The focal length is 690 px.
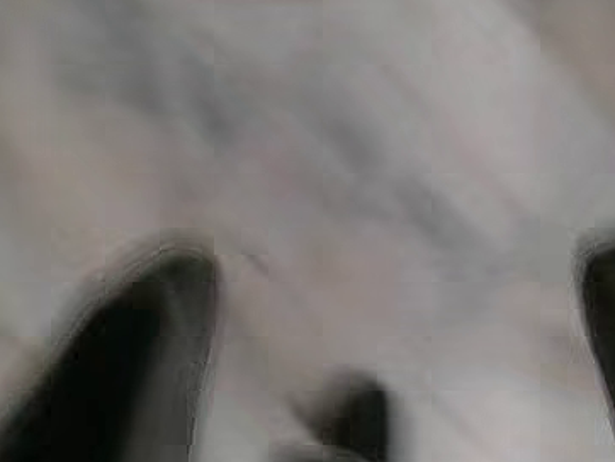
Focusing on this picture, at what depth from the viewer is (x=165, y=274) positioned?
83 millimetres

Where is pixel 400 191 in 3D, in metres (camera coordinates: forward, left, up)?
(0.645, -0.086, 0.037)

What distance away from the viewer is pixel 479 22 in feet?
2.144

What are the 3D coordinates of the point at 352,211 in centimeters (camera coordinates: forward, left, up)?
(64.8, -4.2, 1.7)

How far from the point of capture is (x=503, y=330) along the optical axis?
0.622 metres

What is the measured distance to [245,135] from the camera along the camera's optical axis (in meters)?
0.671

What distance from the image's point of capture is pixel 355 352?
634 millimetres

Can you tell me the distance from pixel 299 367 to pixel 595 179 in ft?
1.060

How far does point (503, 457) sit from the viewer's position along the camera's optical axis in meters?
0.610

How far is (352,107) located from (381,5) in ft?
0.343

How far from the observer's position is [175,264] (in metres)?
0.088

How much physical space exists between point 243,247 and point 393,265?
0.142 meters

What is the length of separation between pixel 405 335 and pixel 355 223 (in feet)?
0.372

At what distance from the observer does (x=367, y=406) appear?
2.032 feet

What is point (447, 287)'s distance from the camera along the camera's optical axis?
63.1 centimetres

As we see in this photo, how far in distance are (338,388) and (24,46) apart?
0.546m

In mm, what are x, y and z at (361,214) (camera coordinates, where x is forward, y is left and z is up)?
(647, -50, 14)

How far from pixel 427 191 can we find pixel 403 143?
0.050 m
